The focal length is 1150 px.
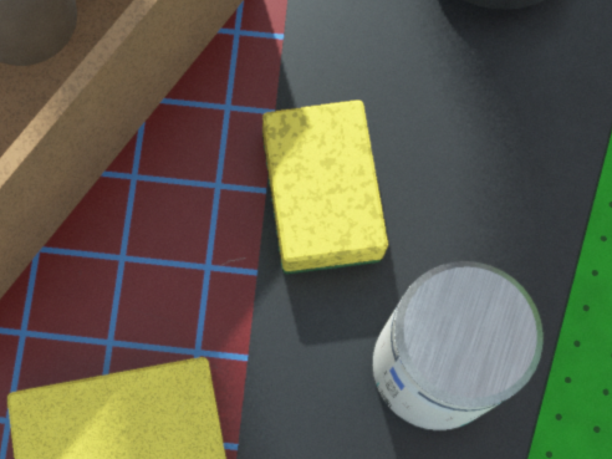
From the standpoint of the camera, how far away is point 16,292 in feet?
2.24

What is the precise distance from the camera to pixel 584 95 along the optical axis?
0.74 m

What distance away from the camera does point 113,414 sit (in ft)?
2.08

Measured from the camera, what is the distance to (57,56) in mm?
722

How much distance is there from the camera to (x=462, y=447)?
0.67 m

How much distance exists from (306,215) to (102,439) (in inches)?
6.78

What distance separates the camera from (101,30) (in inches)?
28.68

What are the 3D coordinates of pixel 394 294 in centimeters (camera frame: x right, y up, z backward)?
(5.3, -3.9, -69.4)

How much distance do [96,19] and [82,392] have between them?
9.63 inches

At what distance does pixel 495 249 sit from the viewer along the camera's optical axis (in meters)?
0.70

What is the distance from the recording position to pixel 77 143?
0.63m

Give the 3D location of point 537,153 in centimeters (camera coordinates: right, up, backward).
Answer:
(14.4, 4.7, -72.4)

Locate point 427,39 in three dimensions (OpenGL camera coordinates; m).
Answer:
(0.077, 0.122, -0.742)

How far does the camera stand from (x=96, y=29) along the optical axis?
2.390 feet
